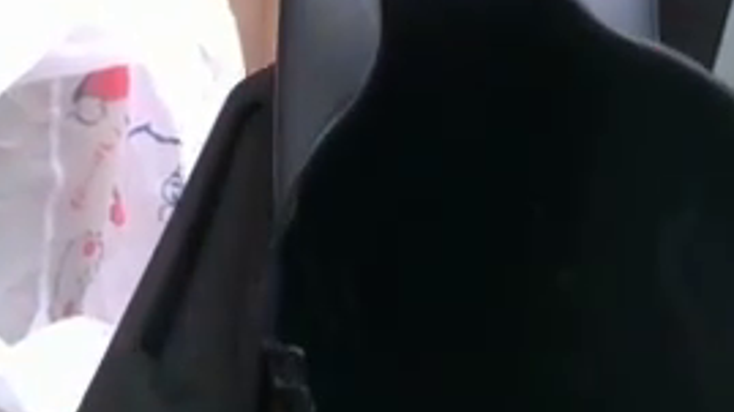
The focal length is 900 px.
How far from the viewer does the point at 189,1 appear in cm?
47.5

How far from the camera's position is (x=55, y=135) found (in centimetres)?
56.1

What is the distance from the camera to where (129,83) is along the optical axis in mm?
547

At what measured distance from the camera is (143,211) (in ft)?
1.945

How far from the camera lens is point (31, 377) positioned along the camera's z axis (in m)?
0.496

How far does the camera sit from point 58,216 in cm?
58.2
